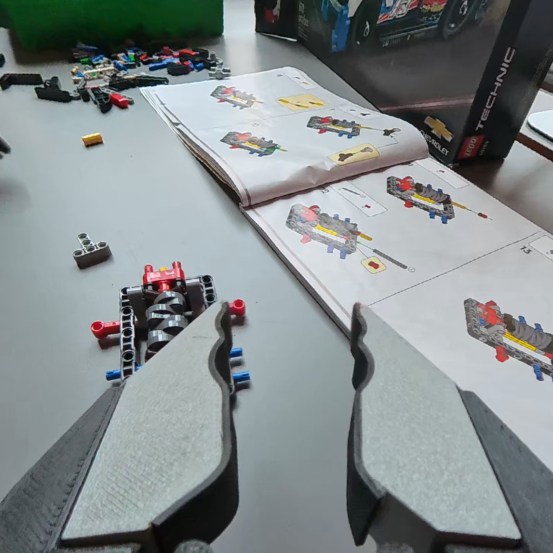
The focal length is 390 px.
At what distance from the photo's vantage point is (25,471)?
168 millimetres

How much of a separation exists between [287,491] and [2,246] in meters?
0.26

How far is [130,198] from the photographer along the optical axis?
0.33 m

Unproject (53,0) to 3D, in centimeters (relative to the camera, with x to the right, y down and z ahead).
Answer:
(-26.5, -31.8, 54.5)

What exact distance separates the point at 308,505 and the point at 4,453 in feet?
0.47

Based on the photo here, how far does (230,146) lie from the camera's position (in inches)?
14.60

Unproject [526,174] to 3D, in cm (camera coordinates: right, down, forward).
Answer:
(23.2, -8.9, 37.2)

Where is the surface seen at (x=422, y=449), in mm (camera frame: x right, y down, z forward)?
(29, 35, 71)

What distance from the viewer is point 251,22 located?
699 millimetres

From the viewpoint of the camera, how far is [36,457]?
6.81 inches

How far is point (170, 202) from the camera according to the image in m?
0.33

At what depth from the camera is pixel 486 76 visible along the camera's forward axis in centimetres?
32.8

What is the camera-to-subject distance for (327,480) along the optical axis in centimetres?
16.4

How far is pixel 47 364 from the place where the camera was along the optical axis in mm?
212
